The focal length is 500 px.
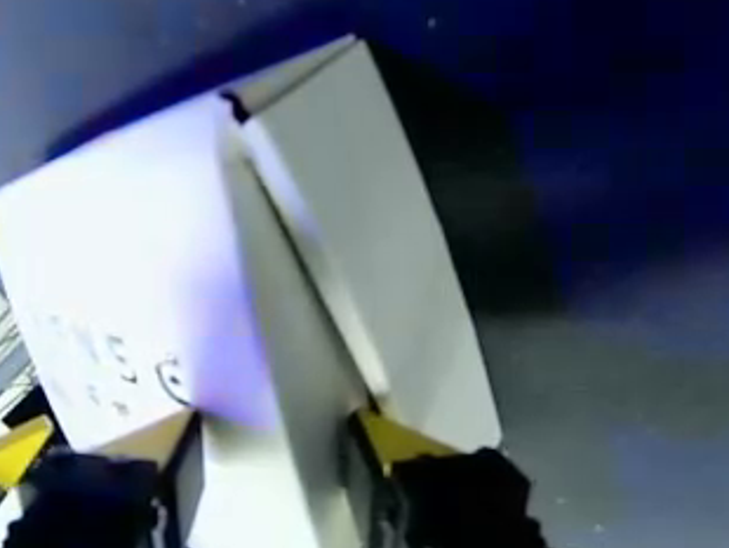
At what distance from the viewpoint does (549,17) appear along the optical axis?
0.240ft

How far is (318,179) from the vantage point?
8.3 cm

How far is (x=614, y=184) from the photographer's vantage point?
0.089m

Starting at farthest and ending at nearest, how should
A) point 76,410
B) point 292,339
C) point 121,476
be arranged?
1. point 76,410
2. point 292,339
3. point 121,476

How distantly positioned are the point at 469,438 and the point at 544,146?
0.090m

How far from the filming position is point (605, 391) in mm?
129

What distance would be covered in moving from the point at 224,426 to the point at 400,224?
0.194 ft

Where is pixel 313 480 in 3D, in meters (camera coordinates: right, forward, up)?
(-0.009, 0.100, -0.045)

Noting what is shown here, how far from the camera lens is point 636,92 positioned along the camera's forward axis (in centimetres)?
7.5

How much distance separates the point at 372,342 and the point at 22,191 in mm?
135

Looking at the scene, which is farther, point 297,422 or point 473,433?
point 473,433

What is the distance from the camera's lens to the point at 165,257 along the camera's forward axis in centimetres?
9.4

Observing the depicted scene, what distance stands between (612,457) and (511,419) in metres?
0.041

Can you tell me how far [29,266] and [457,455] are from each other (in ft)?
0.551

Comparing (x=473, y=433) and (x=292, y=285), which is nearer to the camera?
(x=292, y=285)

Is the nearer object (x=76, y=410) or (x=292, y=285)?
(x=292, y=285)

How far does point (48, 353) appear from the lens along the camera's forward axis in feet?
0.603

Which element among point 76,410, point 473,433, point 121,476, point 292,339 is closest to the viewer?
point 121,476

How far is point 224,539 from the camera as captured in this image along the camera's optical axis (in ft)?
0.466

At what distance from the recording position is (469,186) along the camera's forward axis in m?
0.107

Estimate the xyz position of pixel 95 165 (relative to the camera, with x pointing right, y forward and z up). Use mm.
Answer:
(-62, 100, 25)

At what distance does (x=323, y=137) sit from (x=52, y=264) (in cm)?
11.3

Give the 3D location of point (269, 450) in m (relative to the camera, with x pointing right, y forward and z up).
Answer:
(-0.019, 0.098, -0.037)
